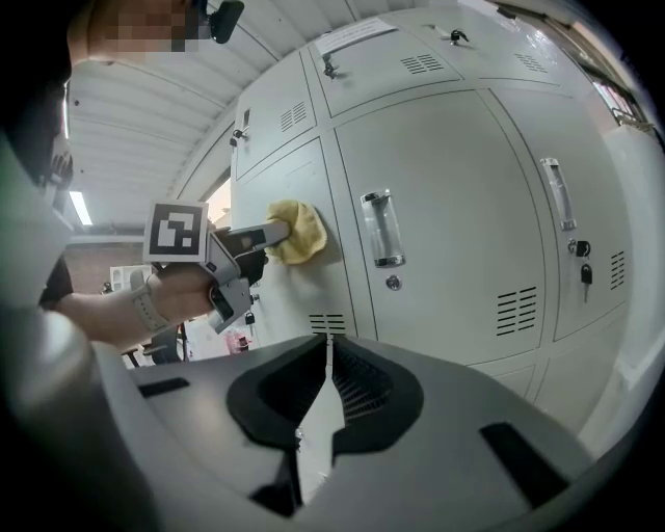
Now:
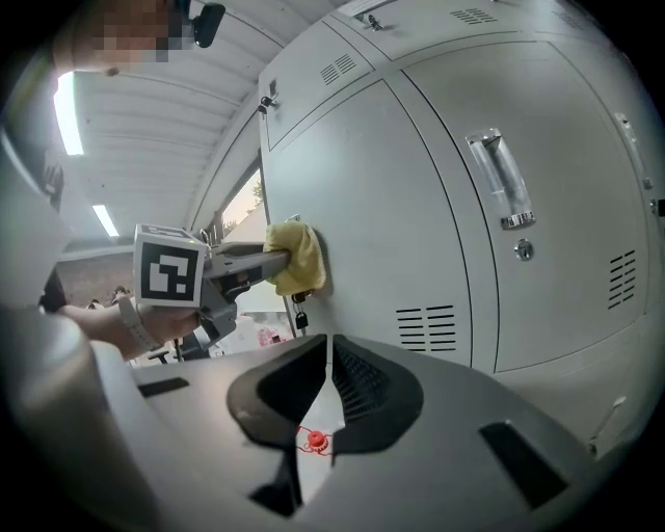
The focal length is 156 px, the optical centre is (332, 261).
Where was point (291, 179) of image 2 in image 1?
[249, 210]
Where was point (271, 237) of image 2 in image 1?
moved
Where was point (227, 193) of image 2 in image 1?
[203, 191]
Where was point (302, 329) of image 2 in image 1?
[251, 325]
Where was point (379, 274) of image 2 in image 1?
[299, 289]
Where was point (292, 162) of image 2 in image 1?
[251, 196]
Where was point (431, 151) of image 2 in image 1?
[337, 206]
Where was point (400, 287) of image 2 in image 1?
[311, 299]
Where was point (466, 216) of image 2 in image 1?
[352, 256]
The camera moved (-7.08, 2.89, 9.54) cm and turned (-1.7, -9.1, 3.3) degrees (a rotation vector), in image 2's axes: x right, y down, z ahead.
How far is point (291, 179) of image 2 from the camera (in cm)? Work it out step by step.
Match in image 1: (249, 210)
Lens distortion: too large to triangulate
Depth ≈ 26.1 cm
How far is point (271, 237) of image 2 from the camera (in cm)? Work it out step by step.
Match in image 1: it moved, so can't triangulate
Depth ≈ 21.6 cm
